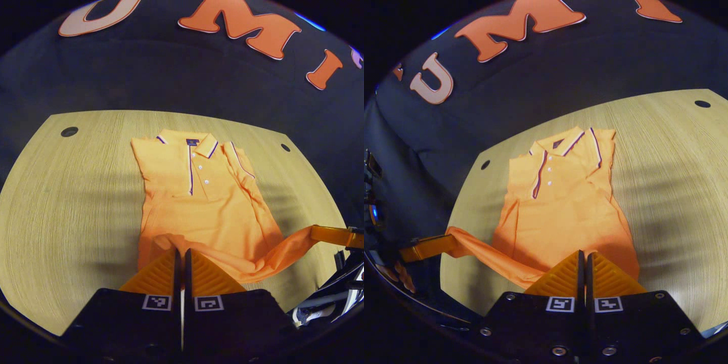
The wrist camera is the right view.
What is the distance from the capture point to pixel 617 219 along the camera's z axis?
221mm

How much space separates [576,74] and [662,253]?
563 millimetres

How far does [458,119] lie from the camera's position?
2.021 feet

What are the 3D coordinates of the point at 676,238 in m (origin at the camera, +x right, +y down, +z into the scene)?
(0.171, 0.088, 0.154)

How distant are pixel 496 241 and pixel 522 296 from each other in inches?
10.72

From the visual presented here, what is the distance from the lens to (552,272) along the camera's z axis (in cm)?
10.6

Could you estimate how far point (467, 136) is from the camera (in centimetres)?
70.3

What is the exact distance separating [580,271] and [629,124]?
0.401 meters

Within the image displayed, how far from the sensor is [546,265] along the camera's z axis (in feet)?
0.757

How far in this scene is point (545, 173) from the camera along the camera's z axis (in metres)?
0.383

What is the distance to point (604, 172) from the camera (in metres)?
0.290

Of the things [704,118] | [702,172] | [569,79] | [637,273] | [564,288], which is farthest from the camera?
[569,79]

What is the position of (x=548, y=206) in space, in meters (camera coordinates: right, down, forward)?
(0.004, 0.054, 0.307)

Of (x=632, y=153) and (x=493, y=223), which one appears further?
(x=493, y=223)

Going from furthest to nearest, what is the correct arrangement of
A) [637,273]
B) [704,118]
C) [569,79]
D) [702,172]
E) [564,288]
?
[569,79], [704,118], [702,172], [637,273], [564,288]

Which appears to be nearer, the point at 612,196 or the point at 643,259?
the point at 643,259

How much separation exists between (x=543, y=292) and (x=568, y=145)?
0.391 m

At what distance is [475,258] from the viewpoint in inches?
12.86

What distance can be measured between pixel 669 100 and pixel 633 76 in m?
0.148

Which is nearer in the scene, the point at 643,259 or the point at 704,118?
the point at 643,259

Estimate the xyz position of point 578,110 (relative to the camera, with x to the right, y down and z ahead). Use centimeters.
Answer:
(10.6, -30.4, 54.2)

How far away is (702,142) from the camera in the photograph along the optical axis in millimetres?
205
